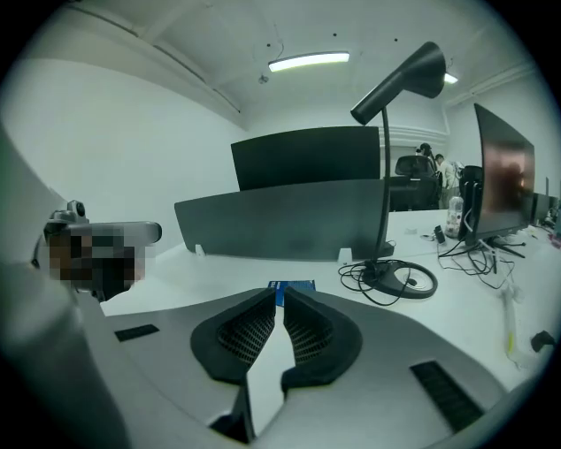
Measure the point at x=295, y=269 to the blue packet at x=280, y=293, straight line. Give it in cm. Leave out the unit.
11.8
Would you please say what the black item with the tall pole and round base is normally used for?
Lighting up a desk.
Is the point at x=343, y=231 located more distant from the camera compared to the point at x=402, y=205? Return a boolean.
false
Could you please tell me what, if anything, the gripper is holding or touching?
The gripper does not appear to be holding anything, though a blue item lies just beyond its tips.
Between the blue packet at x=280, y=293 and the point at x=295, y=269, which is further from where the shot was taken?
point at x=295, y=269
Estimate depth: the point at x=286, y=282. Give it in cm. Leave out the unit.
34.4
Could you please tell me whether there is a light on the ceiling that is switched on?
Yes, there is.
